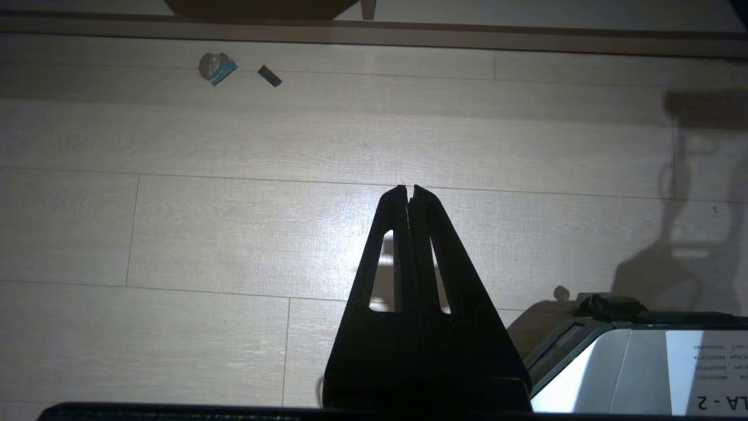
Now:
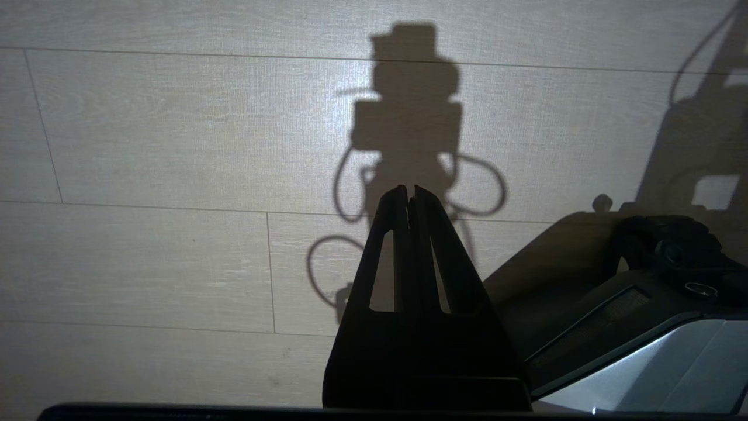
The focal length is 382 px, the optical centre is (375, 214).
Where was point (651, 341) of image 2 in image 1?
[585, 350]
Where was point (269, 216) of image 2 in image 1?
[291, 300]
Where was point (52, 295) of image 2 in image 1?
[86, 374]
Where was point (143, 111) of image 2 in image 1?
[209, 216]
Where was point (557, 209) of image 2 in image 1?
[526, 297]
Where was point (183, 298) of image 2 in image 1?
[203, 378]
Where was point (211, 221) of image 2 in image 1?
[242, 304]
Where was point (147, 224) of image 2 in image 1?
[189, 306]
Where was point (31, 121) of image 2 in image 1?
[124, 223]
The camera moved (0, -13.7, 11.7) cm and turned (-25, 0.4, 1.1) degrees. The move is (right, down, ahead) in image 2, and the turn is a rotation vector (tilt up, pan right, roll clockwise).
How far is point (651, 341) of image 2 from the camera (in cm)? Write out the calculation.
Same point in image 1: (585, 350)
Lens distortion: small
Corrected for the turn = (585, 350) rotated by (25, -0.4, -1.1) degrees = (572, 174)
Parallax in y = 174 - 341 = -167 px
Pixels from centre = 174 - 214 = -40 px
Depth = (focal length * move down - pixels from centre * move ahead) / parallax = (382 * (-13.7) - (-40) * 11.7) / (-167) = (-5233.4 - (-468)) / (-167) = -4765.4 / (-167) = 28.5 cm
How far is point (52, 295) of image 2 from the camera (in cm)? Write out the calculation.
Same point in image 1: (86, 374)
Lens distortion: small
Corrected for the turn = (86, 374) rotated by (25, -0.4, -1.1) degrees = (106, 204)
Parallax in y = 204 - 295 = -91 px
Pixels from centre = 204 - 214 = -10 px
Depth = (focal length * move down - pixels from centre * move ahead) / parallax = (382 * (-13.7) - (-10) * 11.7) / (-91) = (-5233.4 - (-117)) / (-91) = -5116.4 / (-91) = 56.2 cm
